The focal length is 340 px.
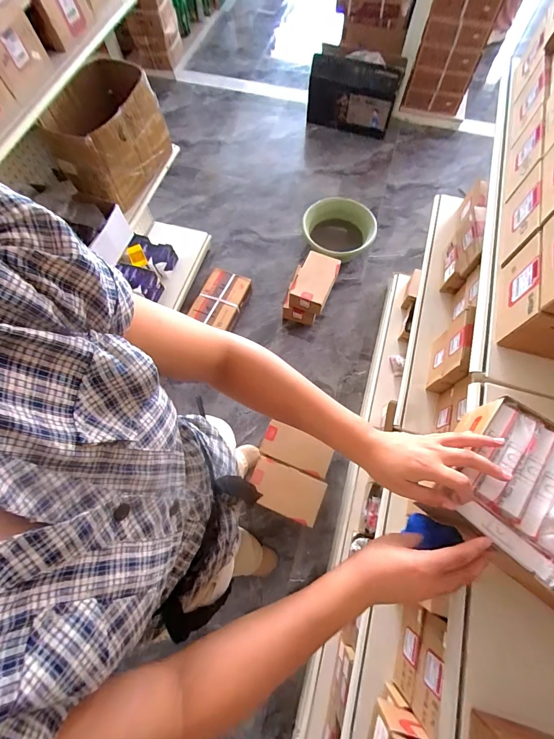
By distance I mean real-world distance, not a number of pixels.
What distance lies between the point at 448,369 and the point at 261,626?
695mm

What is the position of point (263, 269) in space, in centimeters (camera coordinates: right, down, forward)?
(-7.0, -53.1, 180.0)

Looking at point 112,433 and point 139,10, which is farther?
point 139,10

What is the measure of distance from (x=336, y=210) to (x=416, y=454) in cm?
166.1

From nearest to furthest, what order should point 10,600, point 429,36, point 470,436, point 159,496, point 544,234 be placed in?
point 10,600
point 159,496
point 470,436
point 544,234
point 429,36

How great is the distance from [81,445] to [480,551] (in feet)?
1.274

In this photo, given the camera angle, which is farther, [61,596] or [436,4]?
[436,4]

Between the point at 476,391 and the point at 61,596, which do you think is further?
the point at 476,391

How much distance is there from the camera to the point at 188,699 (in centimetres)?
30.7

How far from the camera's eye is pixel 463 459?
375mm

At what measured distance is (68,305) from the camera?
22.1cm

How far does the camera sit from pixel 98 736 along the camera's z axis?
0.243m

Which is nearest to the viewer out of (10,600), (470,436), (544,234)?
(10,600)

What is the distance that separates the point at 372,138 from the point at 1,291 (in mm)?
2547

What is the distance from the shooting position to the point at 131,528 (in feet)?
0.823

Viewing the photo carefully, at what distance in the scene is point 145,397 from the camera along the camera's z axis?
0.862ft

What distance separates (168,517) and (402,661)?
744mm

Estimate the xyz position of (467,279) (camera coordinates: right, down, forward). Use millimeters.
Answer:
(543, -255, 962)

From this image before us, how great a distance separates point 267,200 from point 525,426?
6.234ft

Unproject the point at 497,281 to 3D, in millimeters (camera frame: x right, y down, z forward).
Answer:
(390, -155, 596)

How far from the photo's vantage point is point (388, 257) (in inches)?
72.60

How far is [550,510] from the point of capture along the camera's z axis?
370mm

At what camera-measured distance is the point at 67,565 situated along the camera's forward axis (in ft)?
0.689
